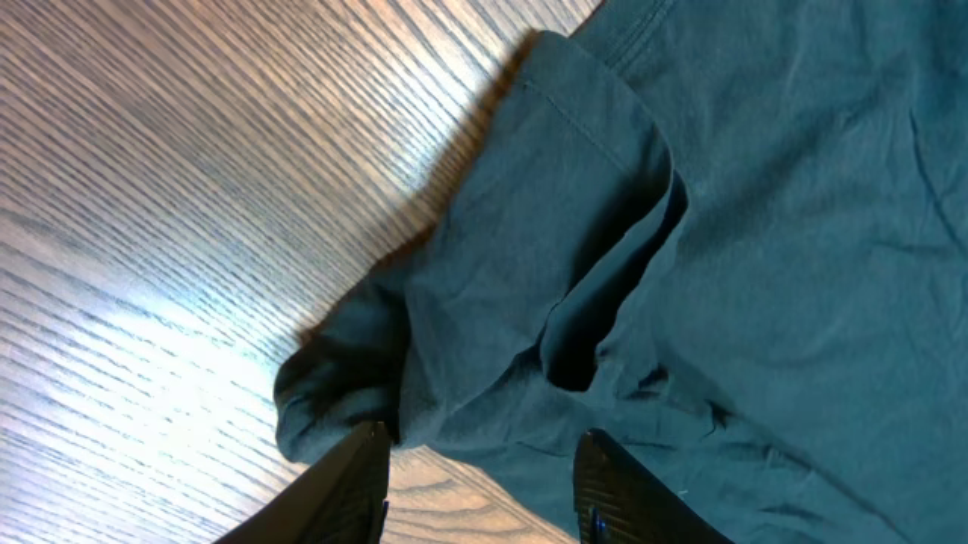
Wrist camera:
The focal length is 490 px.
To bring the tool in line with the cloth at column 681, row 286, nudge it right.
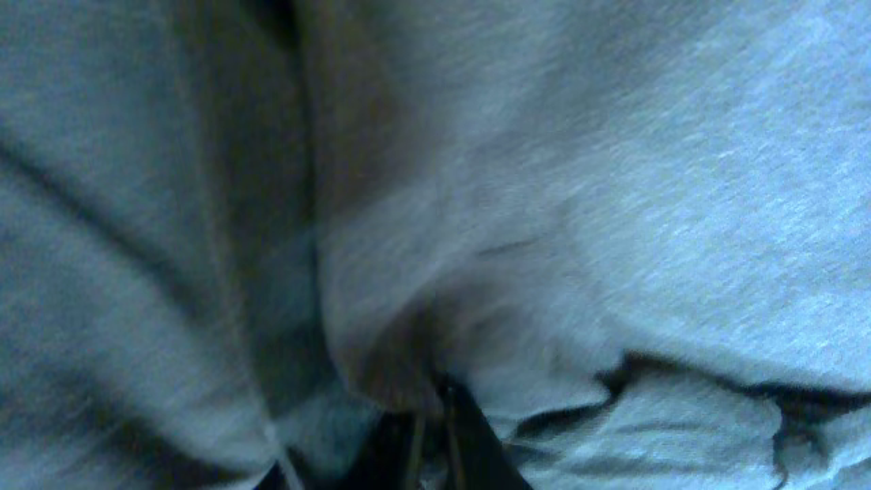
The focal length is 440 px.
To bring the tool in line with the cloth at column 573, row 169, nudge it right.
